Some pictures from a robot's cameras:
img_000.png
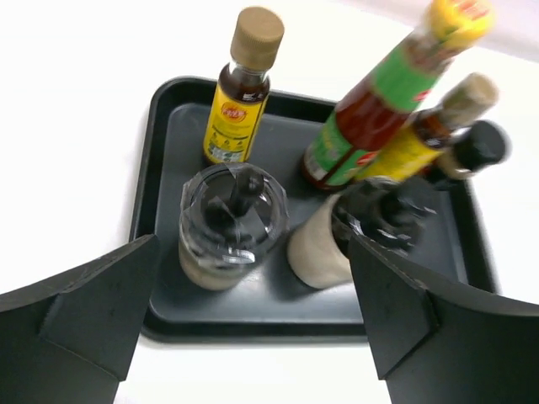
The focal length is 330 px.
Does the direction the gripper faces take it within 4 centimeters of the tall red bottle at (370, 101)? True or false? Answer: false
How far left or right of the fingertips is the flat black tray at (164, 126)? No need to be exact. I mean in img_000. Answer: 9 centimeters to the left
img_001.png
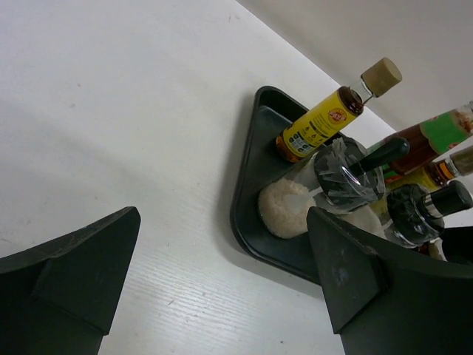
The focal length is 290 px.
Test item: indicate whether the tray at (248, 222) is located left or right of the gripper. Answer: right
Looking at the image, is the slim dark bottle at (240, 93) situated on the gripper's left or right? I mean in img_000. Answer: left
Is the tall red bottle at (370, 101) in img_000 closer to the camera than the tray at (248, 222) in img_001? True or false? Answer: true
